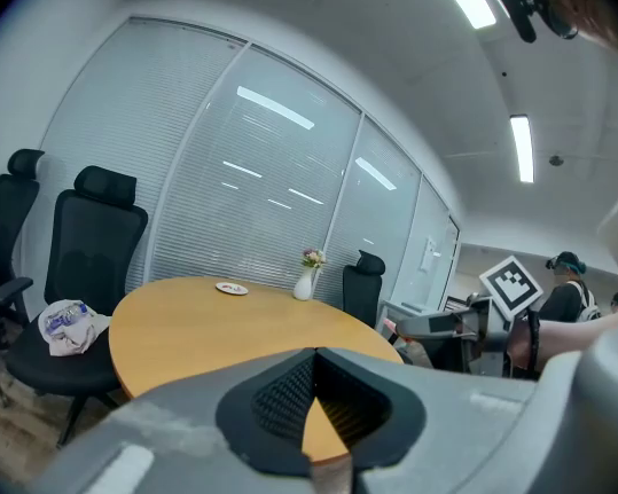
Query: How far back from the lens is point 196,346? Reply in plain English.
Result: The z-distance from the camera to point 196,346 is 31.5 centimeters.
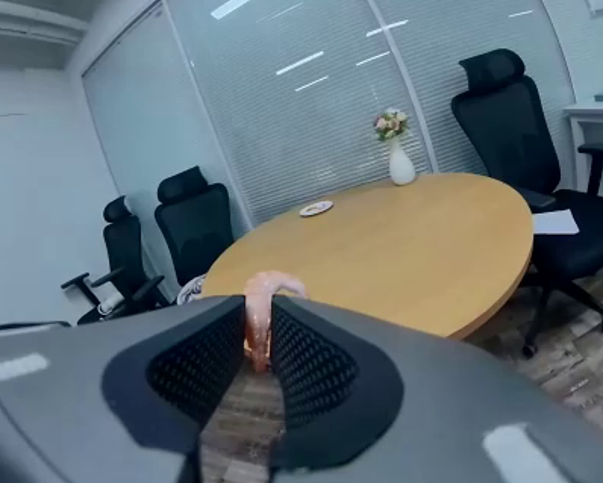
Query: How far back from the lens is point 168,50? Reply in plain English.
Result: The z-distance from the camera to point 168,50 is 95.3 centimeters.
